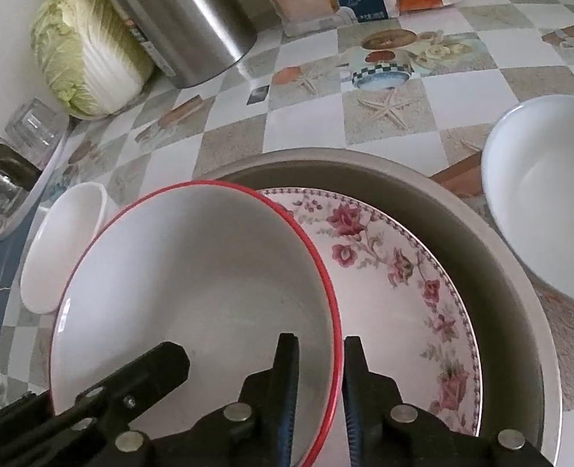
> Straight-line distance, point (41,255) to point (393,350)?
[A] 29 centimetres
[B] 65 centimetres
[A]
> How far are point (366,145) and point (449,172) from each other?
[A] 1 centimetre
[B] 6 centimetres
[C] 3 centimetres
[B]
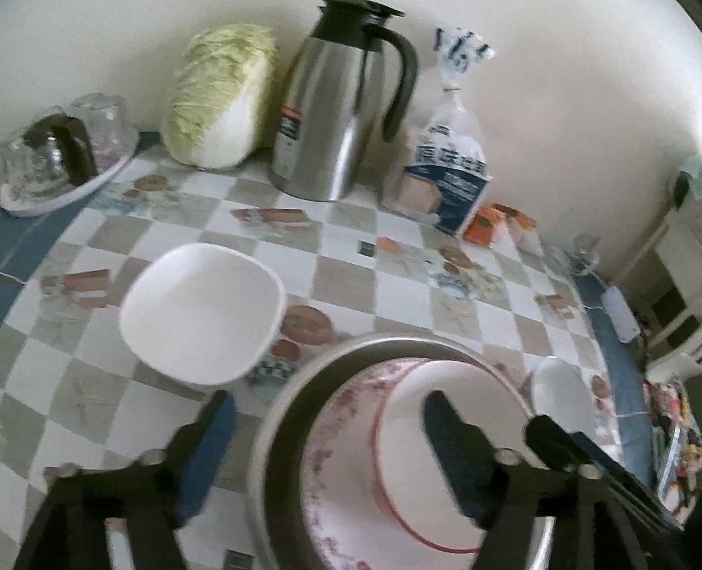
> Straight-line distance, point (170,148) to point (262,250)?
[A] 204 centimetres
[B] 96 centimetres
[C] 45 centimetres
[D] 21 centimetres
[D]
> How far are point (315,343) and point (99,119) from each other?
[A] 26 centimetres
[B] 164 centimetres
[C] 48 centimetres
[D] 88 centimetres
[C]
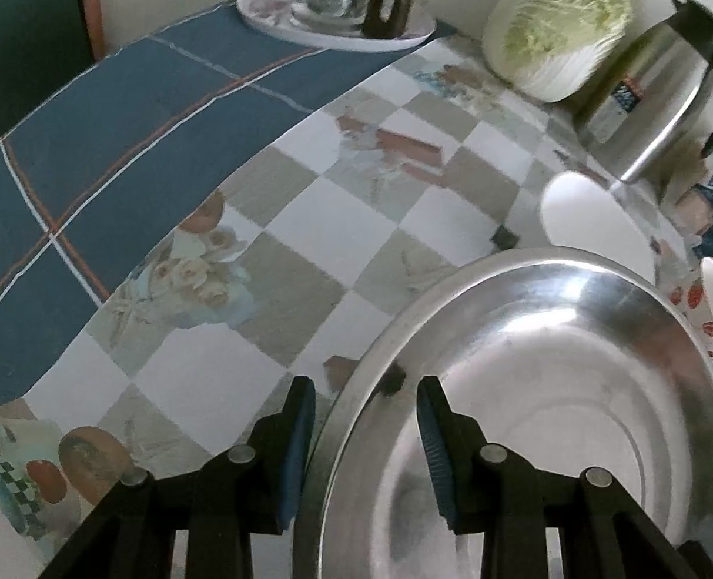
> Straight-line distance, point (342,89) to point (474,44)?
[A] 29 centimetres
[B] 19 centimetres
[A]
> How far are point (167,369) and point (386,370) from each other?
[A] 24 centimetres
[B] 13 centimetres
[B]
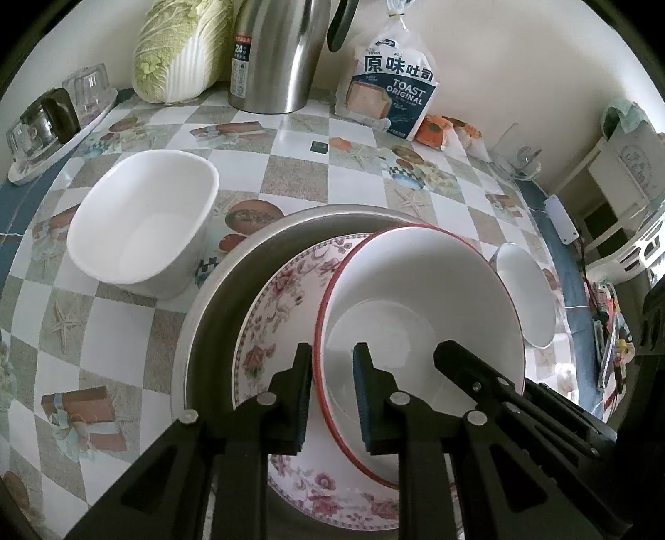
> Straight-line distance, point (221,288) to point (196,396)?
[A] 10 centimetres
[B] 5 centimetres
[B]
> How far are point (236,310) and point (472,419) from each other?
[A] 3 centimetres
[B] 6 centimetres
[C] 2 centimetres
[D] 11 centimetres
[D]
